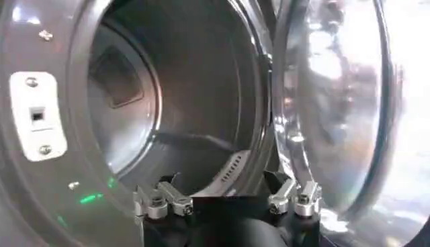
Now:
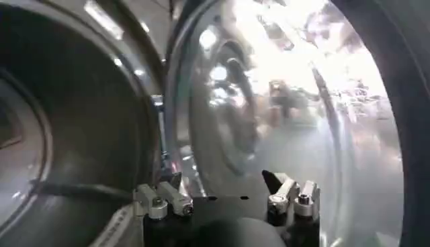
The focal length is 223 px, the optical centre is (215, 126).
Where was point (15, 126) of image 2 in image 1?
[138, 84]
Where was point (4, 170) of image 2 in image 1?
[132, 119]
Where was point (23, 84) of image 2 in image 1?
[144, 49]
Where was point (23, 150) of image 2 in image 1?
[143, 104]
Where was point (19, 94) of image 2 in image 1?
[140, 58]
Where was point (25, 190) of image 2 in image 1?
[144, 136]
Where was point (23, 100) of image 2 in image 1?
[143, 63]
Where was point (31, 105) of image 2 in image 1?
[148, 67]
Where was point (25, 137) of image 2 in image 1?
[144, 94]
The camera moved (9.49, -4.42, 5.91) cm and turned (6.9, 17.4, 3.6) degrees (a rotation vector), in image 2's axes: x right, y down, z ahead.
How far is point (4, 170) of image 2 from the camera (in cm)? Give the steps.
Match in image 1: (132, 119)
Lens distortion: small
Without the rotation = (132, 119) rotated by (-6.9, -17.4, -3.6) degrees = (42, 156)
Parallax in x = 42 - 4 = 38 px
Pixels from centre = 42 - 215 = -173 px
Depth = (focal length · move right - pixels from centre · move ahead) / parallax = (223 · 9.49 - (-173) · 5.91) / 38 = (2116.27 - (-1022.43)) / 38 = 3138.7 / 38 = 82.6 cm
